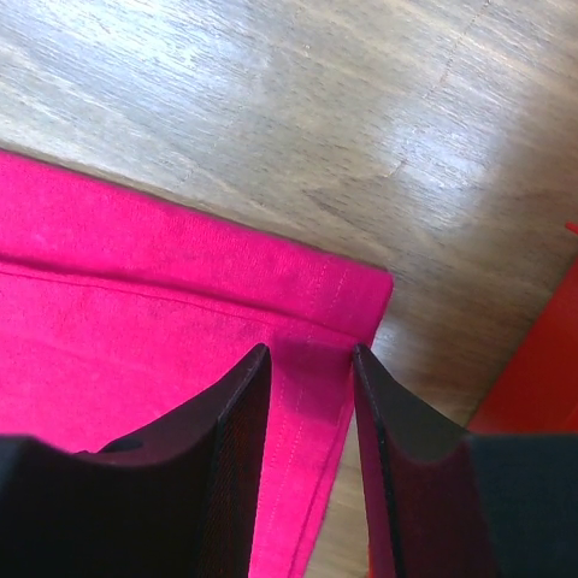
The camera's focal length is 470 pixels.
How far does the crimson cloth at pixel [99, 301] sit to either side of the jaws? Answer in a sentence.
Compared with the fingertips, the crimson cloth at pixel [99, 301] sits off to the side by 73 millimetres left.
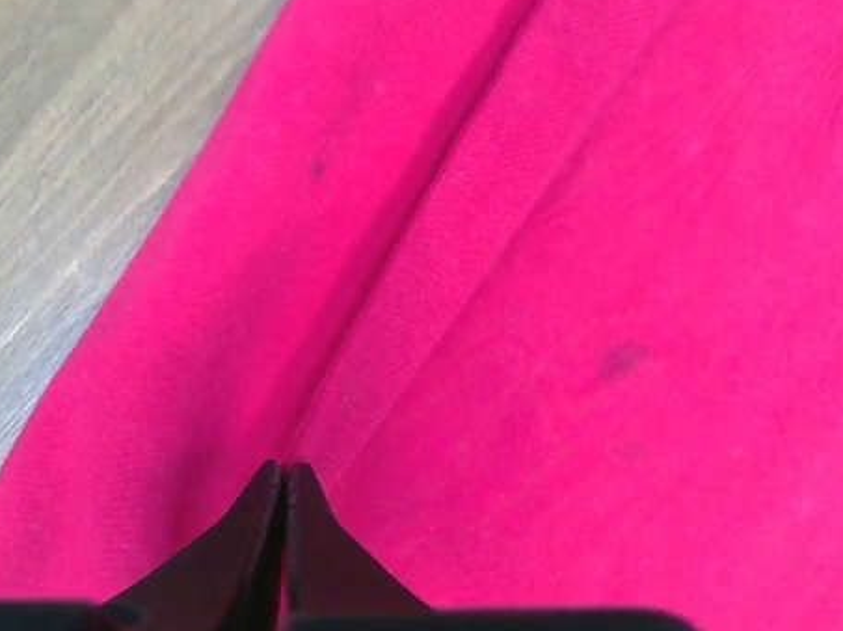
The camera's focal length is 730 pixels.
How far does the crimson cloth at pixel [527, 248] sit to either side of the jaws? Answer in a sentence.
Compared with the fingertips, the crimson cloth at pixel [527, 248] sits off to the side by 51 millimetres right.
